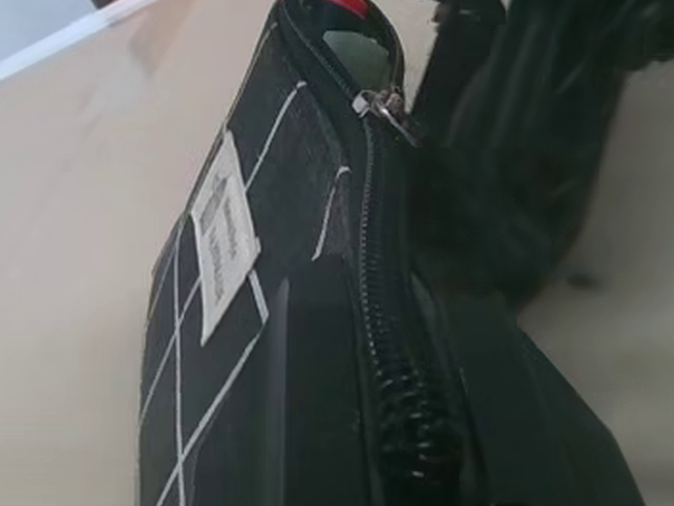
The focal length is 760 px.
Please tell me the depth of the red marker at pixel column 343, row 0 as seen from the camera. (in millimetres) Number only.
165
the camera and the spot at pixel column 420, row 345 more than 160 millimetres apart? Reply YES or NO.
NO
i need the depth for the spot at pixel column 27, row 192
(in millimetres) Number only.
446
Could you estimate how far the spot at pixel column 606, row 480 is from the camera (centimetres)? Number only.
6.3
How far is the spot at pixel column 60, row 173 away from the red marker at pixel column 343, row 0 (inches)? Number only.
12.7
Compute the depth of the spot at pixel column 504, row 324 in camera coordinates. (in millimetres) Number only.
76
